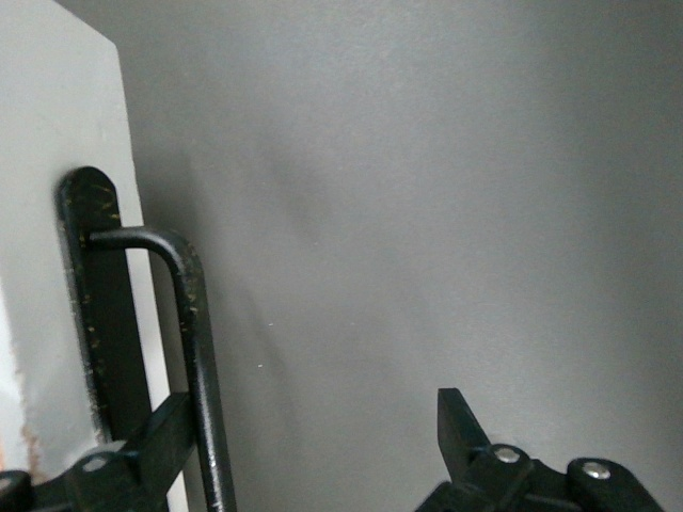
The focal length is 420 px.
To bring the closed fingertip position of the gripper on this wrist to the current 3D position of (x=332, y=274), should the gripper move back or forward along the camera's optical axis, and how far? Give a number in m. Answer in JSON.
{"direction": "forward", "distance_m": 0.123}

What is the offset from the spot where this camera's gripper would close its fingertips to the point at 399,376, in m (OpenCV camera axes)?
(0.050, 0.021, 0.132)

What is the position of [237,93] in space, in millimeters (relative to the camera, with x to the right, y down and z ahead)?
(-71, -111, 272)

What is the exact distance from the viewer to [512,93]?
0.27 m

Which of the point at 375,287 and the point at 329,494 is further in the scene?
the point at 329,494

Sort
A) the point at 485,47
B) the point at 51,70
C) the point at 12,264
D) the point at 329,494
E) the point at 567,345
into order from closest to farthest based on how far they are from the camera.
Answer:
the point at 12,264, the point at 51,70, the point at 485,47, the point at 567,345, the point at 329,494

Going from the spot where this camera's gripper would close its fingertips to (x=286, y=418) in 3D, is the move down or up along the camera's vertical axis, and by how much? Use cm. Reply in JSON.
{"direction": "down", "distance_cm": 5.5}

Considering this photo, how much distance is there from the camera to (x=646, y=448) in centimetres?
29.5

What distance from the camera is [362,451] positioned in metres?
0.31

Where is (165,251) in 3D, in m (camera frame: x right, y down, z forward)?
(-0.060, -0.003, 0.138)

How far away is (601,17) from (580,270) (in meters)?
0.16

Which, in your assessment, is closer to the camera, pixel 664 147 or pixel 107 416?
pixel 107 416

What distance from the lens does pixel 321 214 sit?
0.925 feet

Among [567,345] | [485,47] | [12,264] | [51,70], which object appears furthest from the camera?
[567,345]

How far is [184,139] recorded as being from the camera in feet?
0.91

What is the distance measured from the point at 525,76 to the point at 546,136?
0.04 metres

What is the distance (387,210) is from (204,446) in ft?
0.61

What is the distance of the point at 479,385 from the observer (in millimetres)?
294

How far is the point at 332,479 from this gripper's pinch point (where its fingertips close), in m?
0.18

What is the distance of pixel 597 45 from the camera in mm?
258

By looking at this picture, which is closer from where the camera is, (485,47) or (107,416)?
(107,416)

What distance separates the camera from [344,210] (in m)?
0.28

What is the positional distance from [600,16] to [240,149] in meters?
0.24

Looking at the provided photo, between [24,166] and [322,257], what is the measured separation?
18.3 centimetres

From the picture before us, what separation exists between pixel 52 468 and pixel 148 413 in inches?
1.58

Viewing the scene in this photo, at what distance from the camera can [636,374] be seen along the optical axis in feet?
0.94

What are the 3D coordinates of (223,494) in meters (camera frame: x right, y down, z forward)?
(-0.042, 0.081, 0.142)
